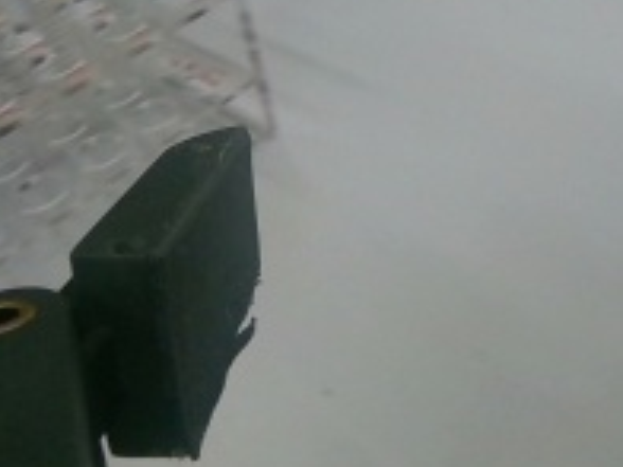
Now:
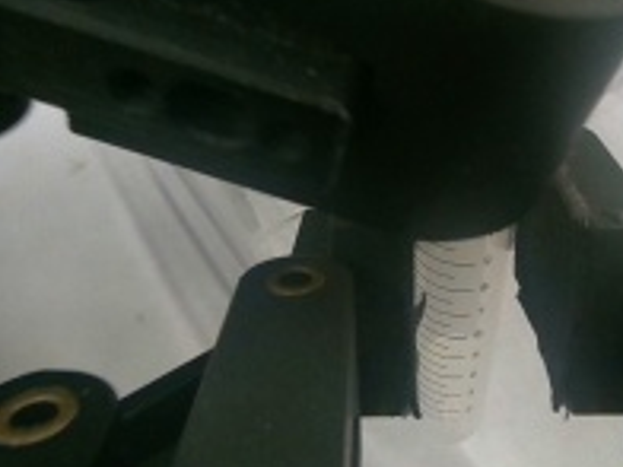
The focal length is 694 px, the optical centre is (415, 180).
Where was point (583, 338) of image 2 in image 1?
moved
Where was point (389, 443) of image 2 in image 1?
out of view
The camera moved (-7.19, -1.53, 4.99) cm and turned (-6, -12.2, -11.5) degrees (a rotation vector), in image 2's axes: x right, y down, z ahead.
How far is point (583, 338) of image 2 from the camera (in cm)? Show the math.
In image 1: it moved, so can't triangulate
Depth by eye ≈ 8.0 cm
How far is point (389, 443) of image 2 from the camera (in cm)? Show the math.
In image 1: out of view, so can't triangulate
Depth by eye ≈ 16.4 cm
